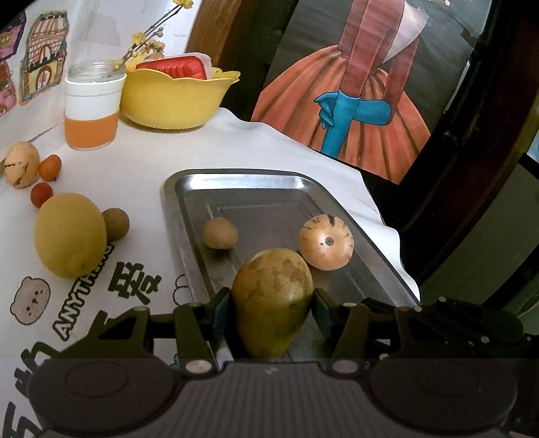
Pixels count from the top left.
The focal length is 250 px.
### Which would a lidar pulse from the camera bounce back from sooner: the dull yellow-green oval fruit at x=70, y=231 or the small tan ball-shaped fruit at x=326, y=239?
The dull yellow-green oval fruit

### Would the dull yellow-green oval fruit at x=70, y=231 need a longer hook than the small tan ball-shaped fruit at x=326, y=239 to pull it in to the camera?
No

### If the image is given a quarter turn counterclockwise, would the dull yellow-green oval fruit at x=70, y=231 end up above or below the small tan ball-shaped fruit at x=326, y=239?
Below

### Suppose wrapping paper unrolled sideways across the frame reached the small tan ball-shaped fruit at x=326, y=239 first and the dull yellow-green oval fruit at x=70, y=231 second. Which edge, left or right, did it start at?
Right

